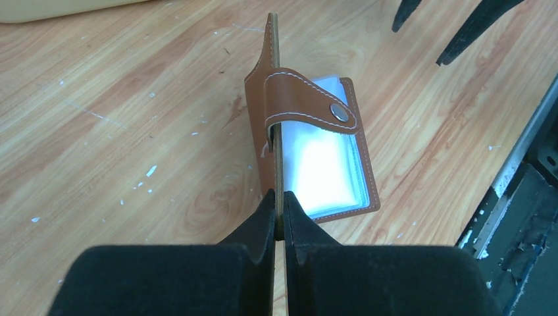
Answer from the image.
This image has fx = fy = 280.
point (54, 164) distance from viewpoint:
177 millimetres
point (173, 24) distance from viewpoint:
213 millimetres
point (538, 124) distance from viewpoint:
282 millimetres
point (367, 46) distance from viewpoint:
251 millimetres
